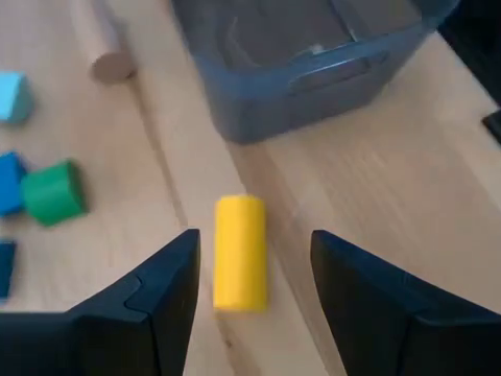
(1) Give your best guess for how wide the yellow cylinder is. Reply in plain English.
Solution: About 0.030 m, judging by the image.
(2) Tell me the distance from the viewpoint to the yellow cylinder. Reply in plain English.
Solution: It's about 0.182 m away.
(3) Compute the real length of the yellow cylinder. Reply in plain English.
Solution: Looks like 0.063 m.
